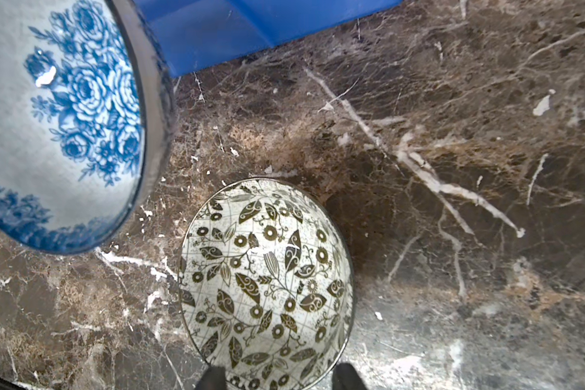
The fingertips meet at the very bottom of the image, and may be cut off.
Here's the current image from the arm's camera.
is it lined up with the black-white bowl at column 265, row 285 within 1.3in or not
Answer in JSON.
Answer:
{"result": false}
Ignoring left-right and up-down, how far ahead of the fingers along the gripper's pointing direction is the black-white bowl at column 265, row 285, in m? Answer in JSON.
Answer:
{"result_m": 0.126}
